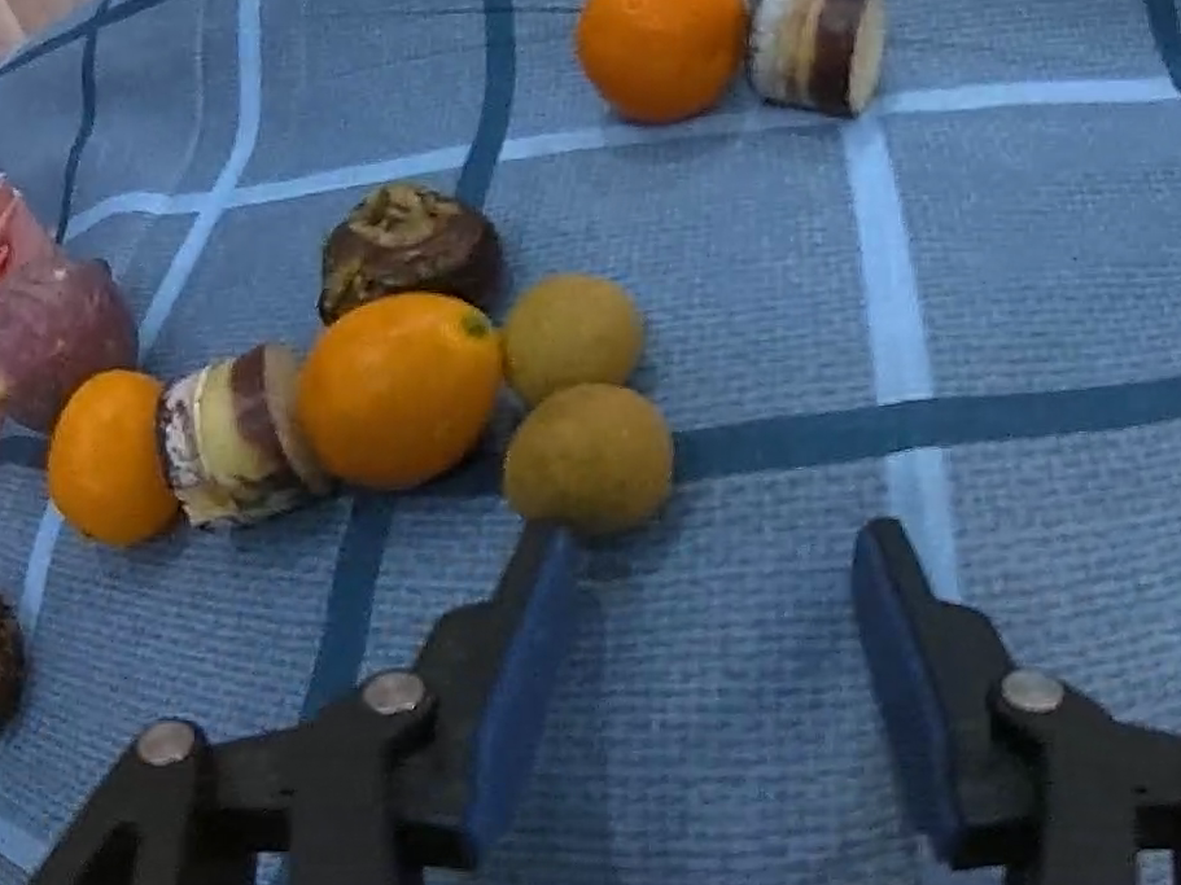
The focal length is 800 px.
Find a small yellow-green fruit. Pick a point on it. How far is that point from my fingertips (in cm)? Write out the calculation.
Where the fingertips would meet: pixel (715, 563), depth ≈ 12.9 cm
Small yellow-green fruit: pixel (593, 459), depth ≈ 12.6 cm
Forward = object depth - fingertip depth = 12.6 - 12.9 = -0.3 cm
Right of the fingertips ≈ -2.0 cm
Down from the fingertips ≈ -1.8 cm
Straight-line distance = √(forward² + right² + down²) = √((-0.3)² + (-2.0)² + (-1.8)²) = 2.7 cm
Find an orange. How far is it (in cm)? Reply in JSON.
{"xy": [398, 382], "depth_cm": 13.4}
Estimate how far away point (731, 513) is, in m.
0.138
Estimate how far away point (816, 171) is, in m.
0.195
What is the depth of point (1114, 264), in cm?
16.1
